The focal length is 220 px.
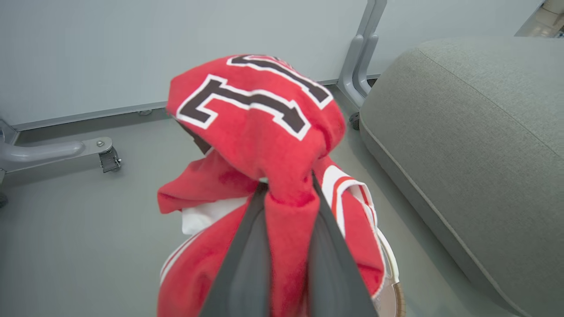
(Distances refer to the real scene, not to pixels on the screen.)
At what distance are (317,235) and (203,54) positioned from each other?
57.8cm

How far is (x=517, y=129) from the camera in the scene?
1.044 feet

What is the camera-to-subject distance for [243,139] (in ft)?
0.24

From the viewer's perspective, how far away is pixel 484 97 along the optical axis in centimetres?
35.5

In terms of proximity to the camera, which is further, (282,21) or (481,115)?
(282,21)

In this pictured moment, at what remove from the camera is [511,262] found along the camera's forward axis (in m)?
0.33

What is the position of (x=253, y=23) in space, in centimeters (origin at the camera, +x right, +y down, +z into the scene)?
(-7.1, -31.3, 52.4)

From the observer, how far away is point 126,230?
17.57 inches

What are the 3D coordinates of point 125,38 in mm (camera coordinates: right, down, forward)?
(-331, -239, 442)

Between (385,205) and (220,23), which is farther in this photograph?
(385,205)

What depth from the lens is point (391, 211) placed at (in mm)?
561

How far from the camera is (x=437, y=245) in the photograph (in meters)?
0.52

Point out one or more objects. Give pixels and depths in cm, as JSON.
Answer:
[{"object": "jersey", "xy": [260, 127], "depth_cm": 6.9}]

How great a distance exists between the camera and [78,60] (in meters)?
0.43

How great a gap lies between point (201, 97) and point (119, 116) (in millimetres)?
722

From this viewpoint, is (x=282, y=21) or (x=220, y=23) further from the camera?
(x=282, y=21)

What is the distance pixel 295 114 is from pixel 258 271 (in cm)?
4.9

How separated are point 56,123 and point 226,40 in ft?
1.55
